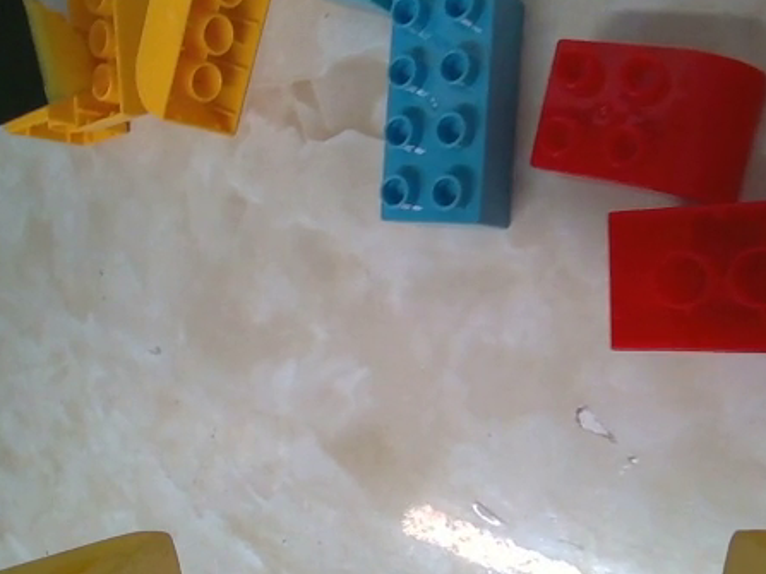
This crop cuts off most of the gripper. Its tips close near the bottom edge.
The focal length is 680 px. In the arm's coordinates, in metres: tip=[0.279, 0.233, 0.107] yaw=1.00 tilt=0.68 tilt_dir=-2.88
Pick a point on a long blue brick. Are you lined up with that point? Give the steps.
Long blue brick: at (451, 101)
Where the gripper would land if lowered straight down: (638, 440)
Error right in the image ≈ -0.044 m
Error up in the image ≈ 0.088 m
Image right, in the arm's axes = (cos(yaw), sin(yaw)) = (cos(1.00), sin(1.00)) = (0.540, 0.841)
Image up, in the arm's axes = (-sin(yaw), cos(yaw)) = (-0.841, 0.540)
Move = error right × image right + error up × image up = -0.044 × (0.540, 0.841) + 0.088 × (-0.841, 0.540) = (-0.098, 0.011) m
Goal = tip + move = (0.279, 0.233) + (-0.098, 0.011) = (0.181, 0.244) m
Distance to move = √((-0.098)² + 0.011²) = 0.099 m
Lined up (within 0.02 m)? 0.099 ≥ 0.02, so no
